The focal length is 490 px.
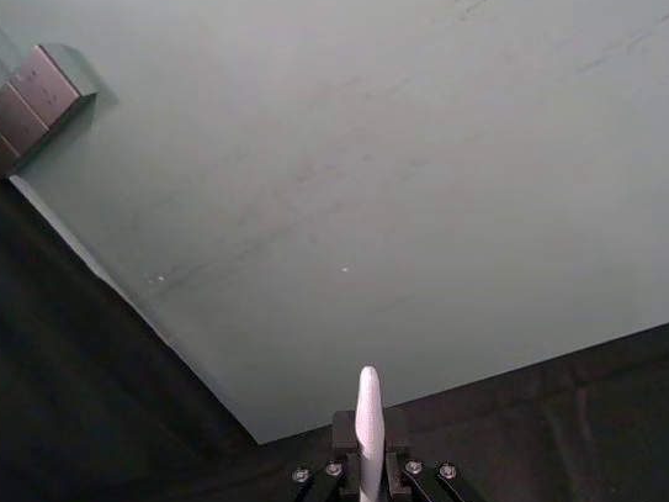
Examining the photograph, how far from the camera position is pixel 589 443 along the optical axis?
32.9cm

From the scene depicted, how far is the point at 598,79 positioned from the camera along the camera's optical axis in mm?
570

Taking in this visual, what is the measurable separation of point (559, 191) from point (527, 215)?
0.168 ft

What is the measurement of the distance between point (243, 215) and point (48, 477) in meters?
0.560

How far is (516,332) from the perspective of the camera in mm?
761

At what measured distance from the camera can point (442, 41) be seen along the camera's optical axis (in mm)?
589

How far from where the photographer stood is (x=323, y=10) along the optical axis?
0.604 metres

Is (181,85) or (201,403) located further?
(201,403)

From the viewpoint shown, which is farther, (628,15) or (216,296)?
(216,296)

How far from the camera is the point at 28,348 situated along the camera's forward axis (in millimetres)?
830

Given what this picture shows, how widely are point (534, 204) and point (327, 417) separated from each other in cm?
56.6

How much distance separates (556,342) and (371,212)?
35.3cm

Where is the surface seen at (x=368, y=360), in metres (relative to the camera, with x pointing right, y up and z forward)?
(0.061, -0.193, 0.859)

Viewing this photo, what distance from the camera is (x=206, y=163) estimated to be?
2.458ft

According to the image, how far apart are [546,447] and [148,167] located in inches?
26.88

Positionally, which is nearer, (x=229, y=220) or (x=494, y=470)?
(x=494, y=470)

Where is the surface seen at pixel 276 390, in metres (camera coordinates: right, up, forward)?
(-0.113, -0.272, 0.952)

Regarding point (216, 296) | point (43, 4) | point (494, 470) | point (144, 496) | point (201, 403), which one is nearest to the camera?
point (494, 470)

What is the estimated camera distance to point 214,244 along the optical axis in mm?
820

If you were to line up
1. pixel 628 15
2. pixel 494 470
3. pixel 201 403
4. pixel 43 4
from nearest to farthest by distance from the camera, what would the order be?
pixel 494 470
pixel 628 15
pixel 43 4
pixel 201 403

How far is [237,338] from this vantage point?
0.912 m

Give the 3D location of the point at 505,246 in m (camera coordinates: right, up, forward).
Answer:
(0.247, 0.007, 0.697)

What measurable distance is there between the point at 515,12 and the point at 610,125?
18.1 centimetres
